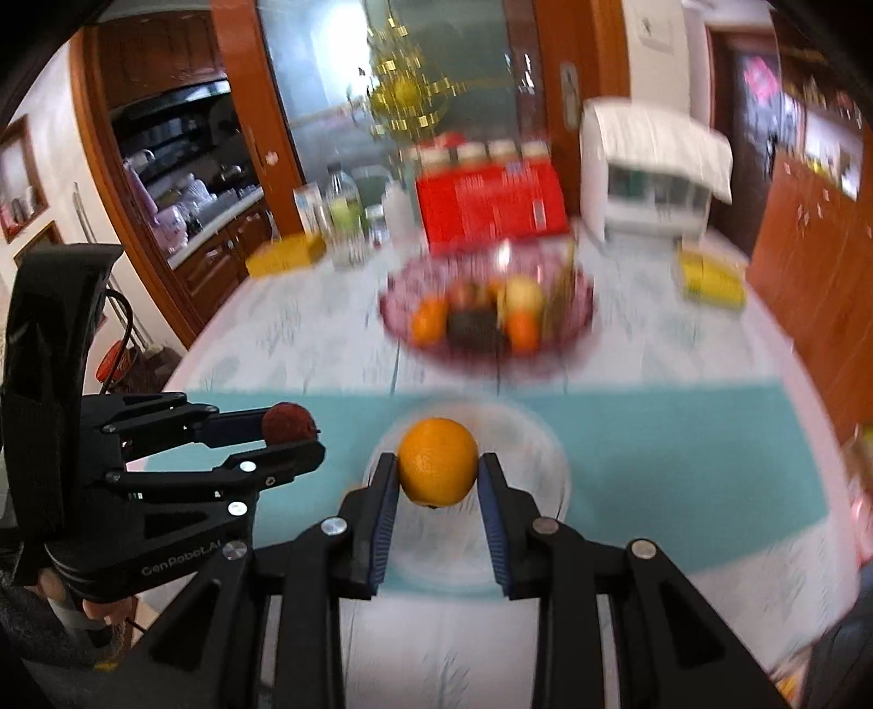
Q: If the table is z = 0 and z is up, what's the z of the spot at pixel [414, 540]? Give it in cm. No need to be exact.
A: 0 cm.
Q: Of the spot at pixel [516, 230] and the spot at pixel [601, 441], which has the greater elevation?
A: The spot at pixel [516, 230].
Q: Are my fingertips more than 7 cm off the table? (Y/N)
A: Y.
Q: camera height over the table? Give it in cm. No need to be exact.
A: 31 cm.
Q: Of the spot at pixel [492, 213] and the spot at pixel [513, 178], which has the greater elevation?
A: The spot at pixel [513, 178].
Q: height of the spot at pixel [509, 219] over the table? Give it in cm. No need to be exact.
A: 5 cm.
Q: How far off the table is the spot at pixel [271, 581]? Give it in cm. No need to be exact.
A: 23 cm.
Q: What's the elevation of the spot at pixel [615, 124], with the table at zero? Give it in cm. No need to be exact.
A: 25 cm.
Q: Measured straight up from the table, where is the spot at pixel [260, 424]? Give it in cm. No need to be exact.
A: 18 cm.
